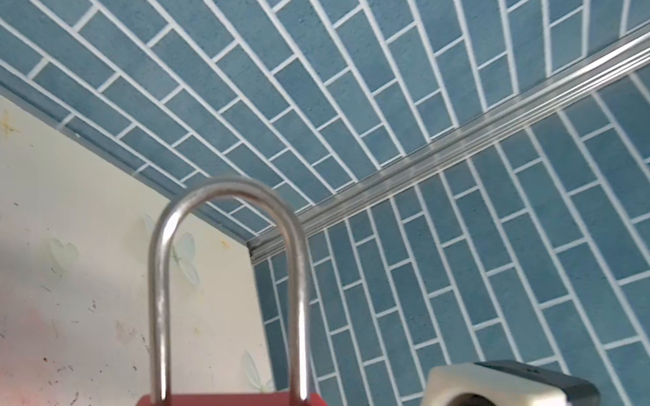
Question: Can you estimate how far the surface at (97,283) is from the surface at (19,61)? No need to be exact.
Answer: It comes to 24 cm.

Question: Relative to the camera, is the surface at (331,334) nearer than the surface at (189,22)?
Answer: no

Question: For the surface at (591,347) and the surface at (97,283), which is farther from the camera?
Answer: the surface at (591,347)

